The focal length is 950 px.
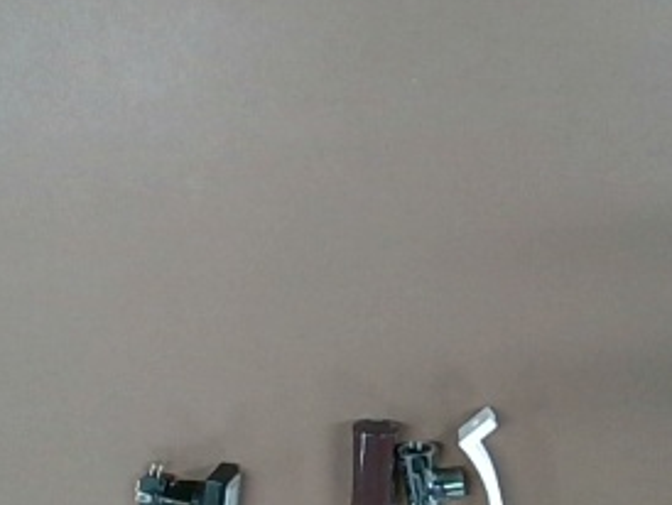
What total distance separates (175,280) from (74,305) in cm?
6.7

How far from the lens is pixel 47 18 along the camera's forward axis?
0.580 m

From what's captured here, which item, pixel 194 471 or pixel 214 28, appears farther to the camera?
pixel 194 471

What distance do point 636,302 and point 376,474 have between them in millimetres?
194

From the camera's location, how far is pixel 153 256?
597 millimetres

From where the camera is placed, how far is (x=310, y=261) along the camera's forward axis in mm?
593

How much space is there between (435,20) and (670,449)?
0.308 metres

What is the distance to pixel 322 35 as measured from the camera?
0.575 metres

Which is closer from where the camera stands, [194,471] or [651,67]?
[651,67]

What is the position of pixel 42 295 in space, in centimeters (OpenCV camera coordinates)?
(-18.5, 2.8, 60.2)

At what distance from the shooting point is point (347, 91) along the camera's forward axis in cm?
57.9

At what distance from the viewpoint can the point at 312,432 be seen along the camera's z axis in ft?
1.992

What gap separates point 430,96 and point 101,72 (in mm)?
198

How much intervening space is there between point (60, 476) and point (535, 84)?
392 millimetres

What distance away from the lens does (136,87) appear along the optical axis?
583mm

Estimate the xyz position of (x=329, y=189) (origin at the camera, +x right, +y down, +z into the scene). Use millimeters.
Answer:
(-4, -37, 587)

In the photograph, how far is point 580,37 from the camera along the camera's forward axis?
570mm

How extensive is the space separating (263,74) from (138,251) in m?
0.133

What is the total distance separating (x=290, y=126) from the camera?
0.583 meters

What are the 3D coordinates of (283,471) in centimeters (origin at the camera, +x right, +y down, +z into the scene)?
(-3.4, 14.3, 61.1)
